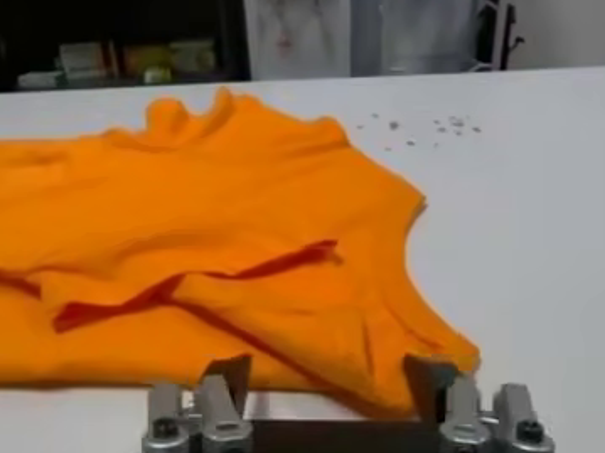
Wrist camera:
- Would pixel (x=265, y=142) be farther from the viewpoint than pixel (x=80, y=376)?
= yes
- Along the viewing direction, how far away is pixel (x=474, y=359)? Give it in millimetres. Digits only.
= 244
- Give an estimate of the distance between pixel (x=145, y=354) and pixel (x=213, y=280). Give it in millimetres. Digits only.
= 57
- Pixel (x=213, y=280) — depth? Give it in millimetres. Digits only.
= 297
